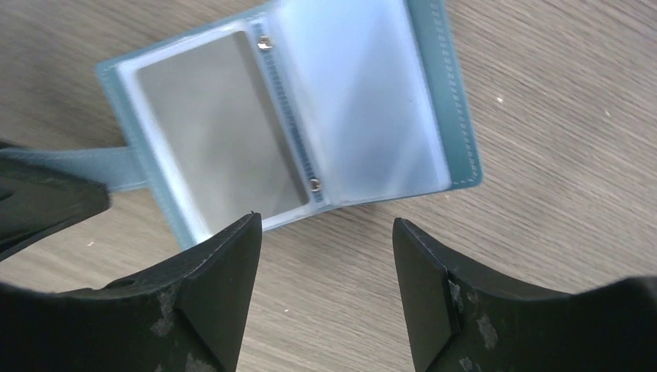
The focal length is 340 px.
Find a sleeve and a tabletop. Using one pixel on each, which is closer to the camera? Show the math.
Sleeve: pixel (364, 101), depth ~ 14.5 cm
Tabletop: pixel (558, 93), depth ~ 16.7 cm
Depths: 14.5 < 16.7
Closer: sleeve
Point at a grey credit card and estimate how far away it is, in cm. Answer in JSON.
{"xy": [212, 128], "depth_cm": 16.1}
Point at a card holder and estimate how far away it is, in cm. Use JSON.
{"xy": [456, 116], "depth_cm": 13.8}
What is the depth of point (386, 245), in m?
0.18
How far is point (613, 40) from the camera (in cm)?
16.1
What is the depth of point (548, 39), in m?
0.16
